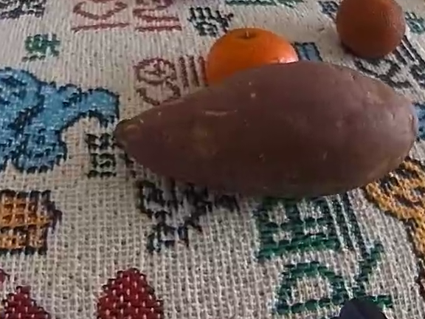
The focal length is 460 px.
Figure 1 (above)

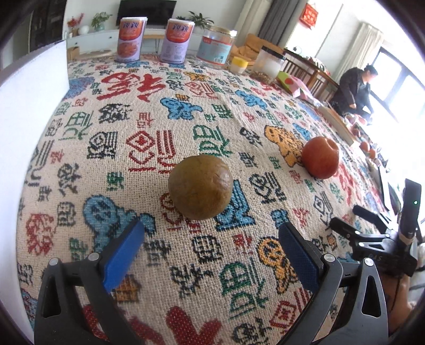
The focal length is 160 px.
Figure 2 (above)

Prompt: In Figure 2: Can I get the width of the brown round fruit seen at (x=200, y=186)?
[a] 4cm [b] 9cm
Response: a

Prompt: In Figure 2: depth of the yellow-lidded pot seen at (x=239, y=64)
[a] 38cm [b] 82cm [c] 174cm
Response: a

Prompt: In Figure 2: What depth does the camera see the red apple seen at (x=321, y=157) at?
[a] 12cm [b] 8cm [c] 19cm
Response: c

